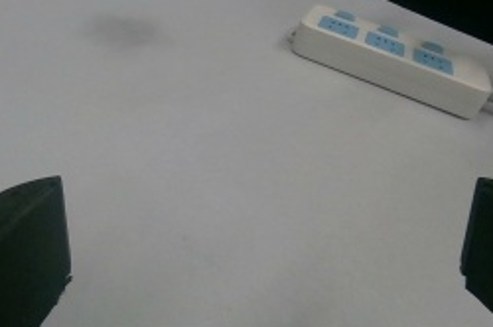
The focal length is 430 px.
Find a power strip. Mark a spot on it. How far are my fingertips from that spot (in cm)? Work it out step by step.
Where the fingertips would meet: pixel (261, 194), depth ~ 11.4 cm
Power strip: pixel (355, 46), depth ~ 35.7 cm
Ahead = object depth - fingertip depth = 35.7 - 11.4 = 24.3 cm
Right of the fingertips ~ 10.0 cm
Down from the fingertips ~ -10.8 cm
Straight-line distance = sqrt(ahead**2 + right**2 + down**2) = sqrt(24.3**2 + 10.0**2 + (-10.8)**2) = 28.4 cm
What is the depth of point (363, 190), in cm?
25.6
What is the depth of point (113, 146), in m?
0.238
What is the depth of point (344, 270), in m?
0.206
